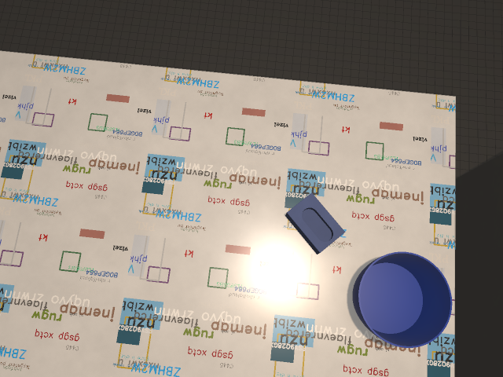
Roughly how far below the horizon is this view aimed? around 77°
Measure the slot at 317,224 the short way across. around 0.028 metres
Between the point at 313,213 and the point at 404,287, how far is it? around 0.199 metres
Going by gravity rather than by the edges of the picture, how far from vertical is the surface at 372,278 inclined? around 90°
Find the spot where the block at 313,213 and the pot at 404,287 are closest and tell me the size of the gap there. around 0.064 metres
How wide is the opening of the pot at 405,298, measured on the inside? around 0.137 metres
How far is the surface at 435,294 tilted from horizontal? around 83°
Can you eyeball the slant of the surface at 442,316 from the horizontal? around 86°
